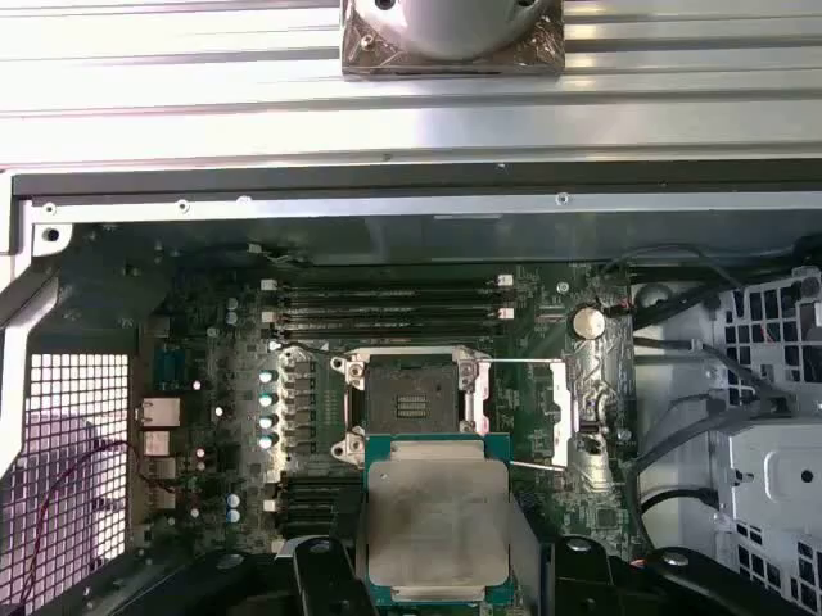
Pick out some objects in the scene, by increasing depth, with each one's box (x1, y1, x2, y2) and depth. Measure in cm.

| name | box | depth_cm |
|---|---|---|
| black cable | [624, 402, 764, 549] | 25.3 |
| black cable | [633, 336, 791, 399] | 28.8 |
| black cable | [599, 243, 745, 287] | 30.3 |
| black cable | [176, 241, 304, 266] | 30.5 |
| black cable | [641, 488, 719, 515] | 32.1 |
| green computer motherboard | [144, 264, 638, 560] | 33.0 |
| black cable | [628, 259, 794, 286] | 34.3 |

